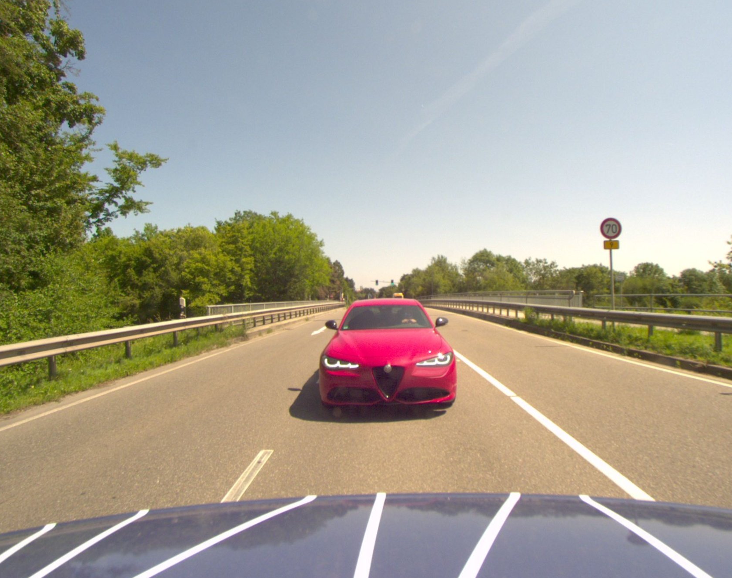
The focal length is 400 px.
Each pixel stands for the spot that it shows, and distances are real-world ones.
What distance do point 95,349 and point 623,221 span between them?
12.7 meters

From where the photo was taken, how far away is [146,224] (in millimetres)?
74816

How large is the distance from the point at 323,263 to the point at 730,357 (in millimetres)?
52563

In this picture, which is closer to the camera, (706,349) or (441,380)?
(441,380)

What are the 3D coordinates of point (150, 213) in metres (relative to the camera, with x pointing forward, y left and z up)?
(20.50, 10.80, 3.78)

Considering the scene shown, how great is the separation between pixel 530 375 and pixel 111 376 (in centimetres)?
817

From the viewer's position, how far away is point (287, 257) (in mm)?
55186

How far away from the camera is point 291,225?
58.4 meters

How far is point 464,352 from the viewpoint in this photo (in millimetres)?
10680

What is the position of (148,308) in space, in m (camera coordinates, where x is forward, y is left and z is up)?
(53.88, 28.80, -2.63)

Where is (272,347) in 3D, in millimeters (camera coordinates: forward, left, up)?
(13189, 3061, -1942)

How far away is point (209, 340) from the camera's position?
41.5ft

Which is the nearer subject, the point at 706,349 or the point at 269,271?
the point at 706,349

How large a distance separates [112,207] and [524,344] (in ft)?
60.2

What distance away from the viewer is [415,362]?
510cm

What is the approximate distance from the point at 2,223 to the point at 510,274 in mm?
60270

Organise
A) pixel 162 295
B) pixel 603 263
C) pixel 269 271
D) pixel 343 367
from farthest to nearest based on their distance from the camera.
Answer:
1. pixel 603 263
2. pixel 269 271
3. pixel 162 295
4. pixel 343 367

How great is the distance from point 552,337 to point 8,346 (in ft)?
46.8

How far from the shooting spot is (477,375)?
771 cm

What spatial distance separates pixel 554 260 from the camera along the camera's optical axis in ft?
223

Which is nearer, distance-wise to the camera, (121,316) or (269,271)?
(121,316)

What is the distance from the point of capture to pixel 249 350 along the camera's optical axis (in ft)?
41.7

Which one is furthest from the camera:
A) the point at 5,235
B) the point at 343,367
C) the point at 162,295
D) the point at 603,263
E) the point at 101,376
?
the point at 603,263
